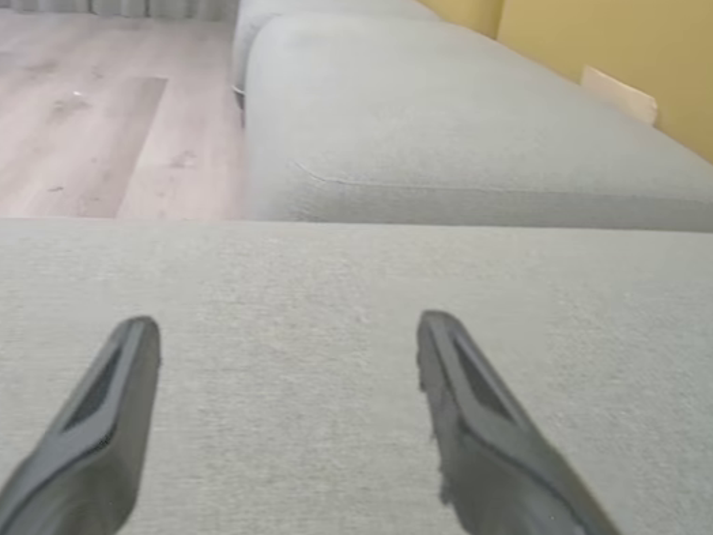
camera to the spot at pixel [327, 394] distance pls
No need to be exact.
12 inches

how far the spot at pixel [388, 517] from the spot at pixel [659, 90]
No need to be exact.
39 inches

Please report the distance between the lens and the spot at pixel [363, 33]. No need to be exact.
52 inches

Depth to the spot at pixel [603, 316], please. No need to be exact.
15 inches

How far does the camera sit from the spot at pixel [388, 517]? No need to be exact.
10 inches

From the camera's point of view, is the spot at pixel [599, 384] or the spot at pixel [659, 90] farther away?
the spot at pixel [659, 90]

The spot at pixel [266, 70] closer than 30 inches to the lens? (Y/N)
N

